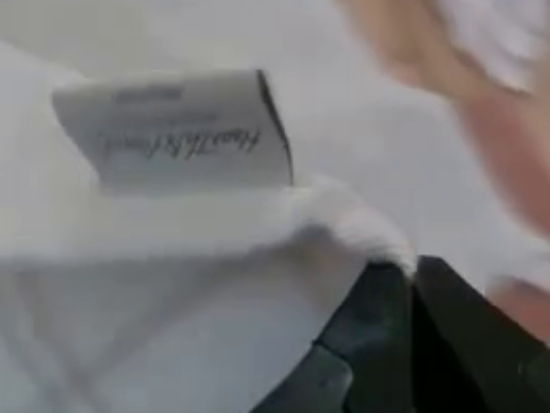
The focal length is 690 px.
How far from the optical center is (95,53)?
0.385 metres

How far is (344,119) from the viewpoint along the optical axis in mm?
431

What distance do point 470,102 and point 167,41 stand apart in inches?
8.65

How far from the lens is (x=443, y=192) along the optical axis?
1.411 feet

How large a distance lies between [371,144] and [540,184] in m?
0.125

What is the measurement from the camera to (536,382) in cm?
6.5

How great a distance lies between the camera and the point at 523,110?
48.9 centimetres

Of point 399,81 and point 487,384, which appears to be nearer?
point 487,384

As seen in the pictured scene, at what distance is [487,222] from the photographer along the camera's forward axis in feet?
1.377

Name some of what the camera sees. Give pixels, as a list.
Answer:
- small white label [171, 125]
- towel [361, 224]

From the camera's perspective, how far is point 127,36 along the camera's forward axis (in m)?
0.400

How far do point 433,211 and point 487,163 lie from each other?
6.0cm

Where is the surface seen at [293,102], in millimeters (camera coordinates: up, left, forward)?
(65, -13, 423)

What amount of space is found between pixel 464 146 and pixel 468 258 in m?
0.089

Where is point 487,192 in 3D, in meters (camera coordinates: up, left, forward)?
(0.009, -0.138, 0.431)

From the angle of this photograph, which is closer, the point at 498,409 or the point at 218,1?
the point at 498,409

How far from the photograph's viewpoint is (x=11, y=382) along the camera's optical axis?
0.291 meters

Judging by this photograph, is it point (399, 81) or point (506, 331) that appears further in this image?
point (399, 81)
